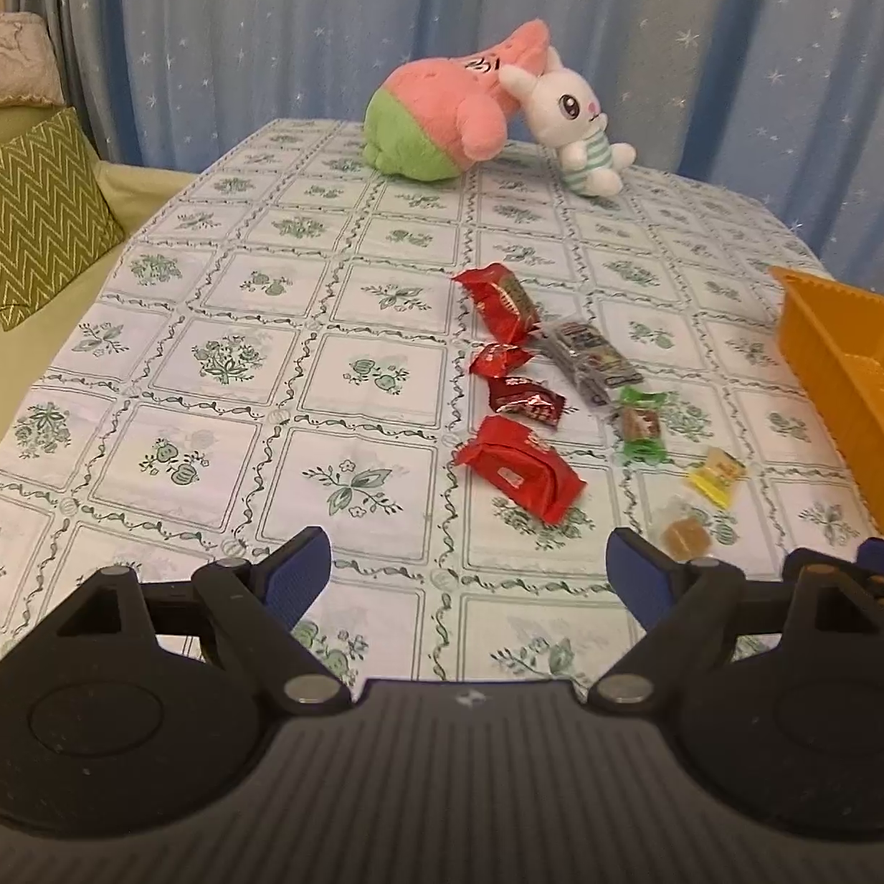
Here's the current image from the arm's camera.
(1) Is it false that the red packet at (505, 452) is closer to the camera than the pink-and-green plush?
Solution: no
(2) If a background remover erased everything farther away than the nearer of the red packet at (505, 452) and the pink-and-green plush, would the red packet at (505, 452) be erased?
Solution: no
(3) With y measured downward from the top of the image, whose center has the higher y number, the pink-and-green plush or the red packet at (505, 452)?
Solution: the red packet
